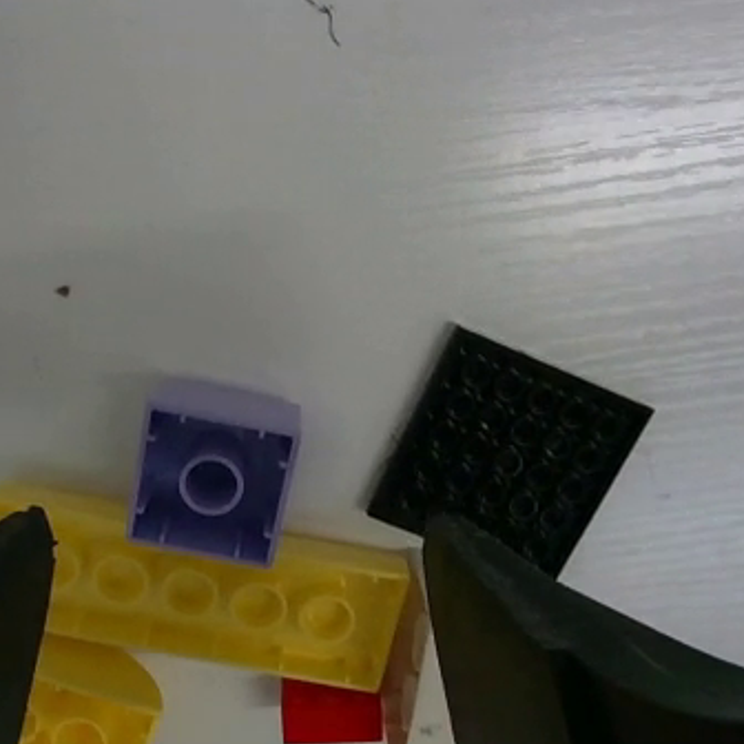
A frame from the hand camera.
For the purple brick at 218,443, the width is 3.1cm.
